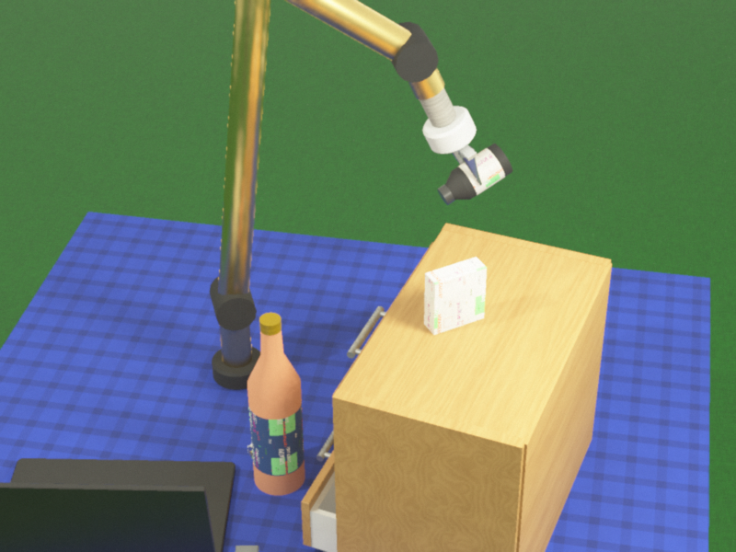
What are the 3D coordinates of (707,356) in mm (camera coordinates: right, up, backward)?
(561, -133, -2371)

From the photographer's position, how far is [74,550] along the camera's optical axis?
194.4 cm

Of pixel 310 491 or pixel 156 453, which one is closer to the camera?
pixel 310 491

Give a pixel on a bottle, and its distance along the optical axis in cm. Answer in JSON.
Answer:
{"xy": [467, 183], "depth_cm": 219.9}

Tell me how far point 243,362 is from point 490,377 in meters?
0.597

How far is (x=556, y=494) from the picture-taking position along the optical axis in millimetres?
2006

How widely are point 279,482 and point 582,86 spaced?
2684mm

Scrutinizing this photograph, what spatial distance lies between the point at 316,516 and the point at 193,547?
173 mm

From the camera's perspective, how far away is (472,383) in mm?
1809

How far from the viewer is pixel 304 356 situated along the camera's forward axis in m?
2.379

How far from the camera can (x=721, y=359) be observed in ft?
11.198

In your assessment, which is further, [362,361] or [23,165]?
[23,165]

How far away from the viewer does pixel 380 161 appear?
4.146m

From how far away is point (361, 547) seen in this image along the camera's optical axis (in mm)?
1929

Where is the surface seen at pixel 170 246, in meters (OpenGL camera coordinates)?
(-0.364, 0.055, -2.639)

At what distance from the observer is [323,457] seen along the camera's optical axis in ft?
6.863

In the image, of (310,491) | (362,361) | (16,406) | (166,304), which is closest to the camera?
(362,361)

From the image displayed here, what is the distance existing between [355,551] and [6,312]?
1.888 meters
